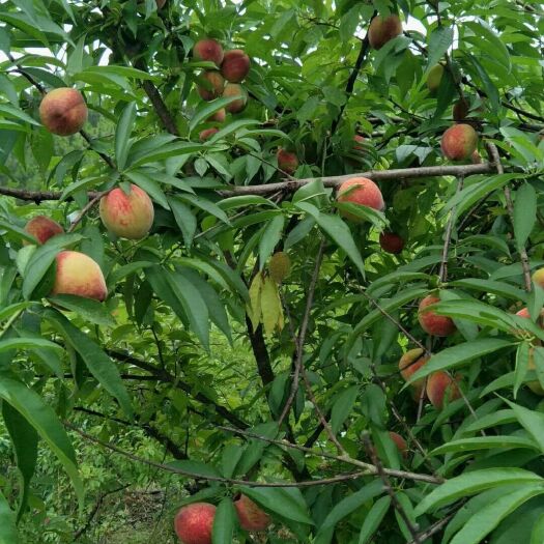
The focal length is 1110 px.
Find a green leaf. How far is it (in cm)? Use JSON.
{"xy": [474, 486], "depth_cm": 102.6}
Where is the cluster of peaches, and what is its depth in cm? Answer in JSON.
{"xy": [222, 79], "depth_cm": 187.7}
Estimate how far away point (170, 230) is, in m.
1.463
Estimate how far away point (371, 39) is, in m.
1.785
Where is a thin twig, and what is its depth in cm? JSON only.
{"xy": [303, 331], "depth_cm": 149.0}
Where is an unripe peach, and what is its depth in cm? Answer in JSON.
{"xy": [79, 276], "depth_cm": 120.5}
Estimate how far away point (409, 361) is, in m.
1.571
